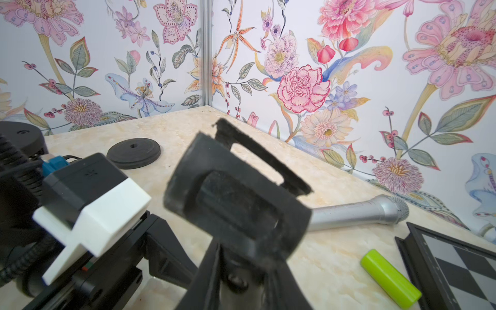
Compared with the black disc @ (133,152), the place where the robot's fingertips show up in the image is lower.
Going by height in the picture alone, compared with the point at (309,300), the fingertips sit higher.
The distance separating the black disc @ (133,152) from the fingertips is 0.401m.
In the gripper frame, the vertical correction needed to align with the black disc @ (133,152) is 0.100m down.
